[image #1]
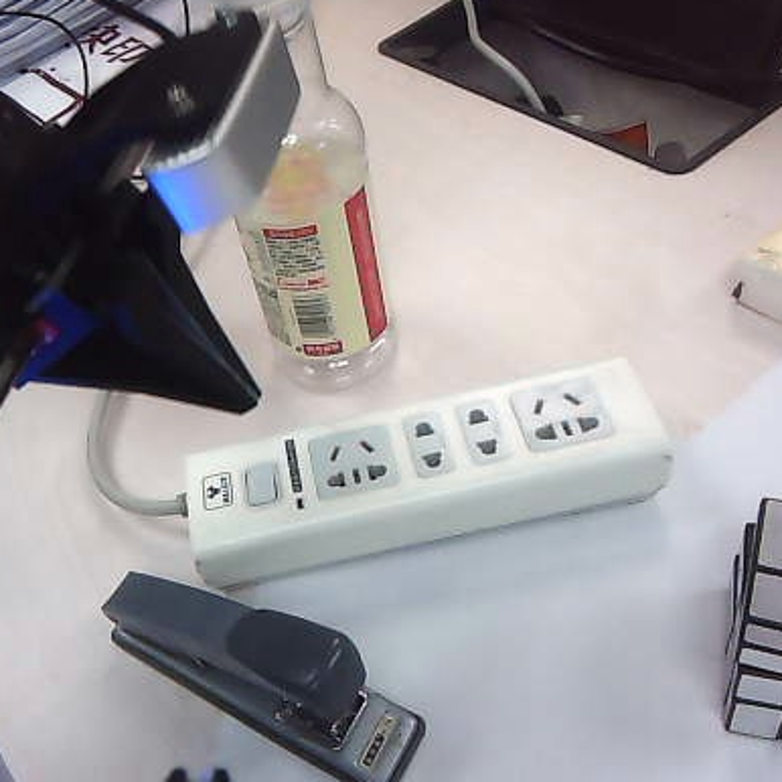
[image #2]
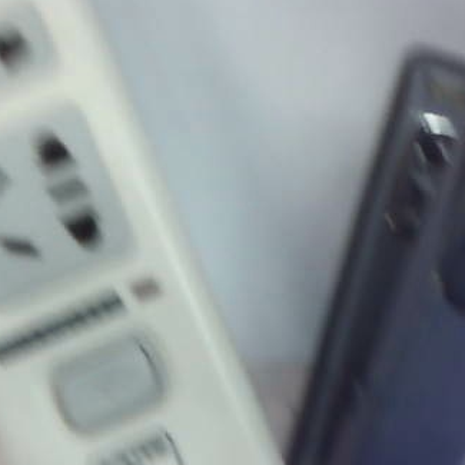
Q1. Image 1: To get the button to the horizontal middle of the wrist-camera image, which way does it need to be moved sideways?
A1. Right

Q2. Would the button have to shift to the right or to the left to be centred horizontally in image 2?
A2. Right

